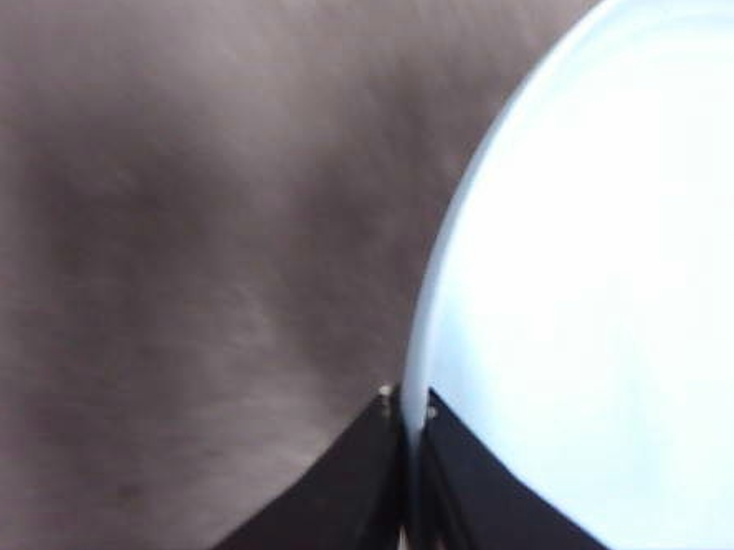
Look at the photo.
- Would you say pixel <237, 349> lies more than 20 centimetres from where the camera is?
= Yep.
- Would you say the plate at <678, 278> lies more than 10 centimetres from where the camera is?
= Yep.
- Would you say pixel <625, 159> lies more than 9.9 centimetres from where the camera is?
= Yep.
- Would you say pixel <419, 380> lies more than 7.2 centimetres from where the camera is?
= Yep.
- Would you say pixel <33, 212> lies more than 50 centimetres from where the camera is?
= Nope.
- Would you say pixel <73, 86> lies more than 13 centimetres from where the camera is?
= Yep.
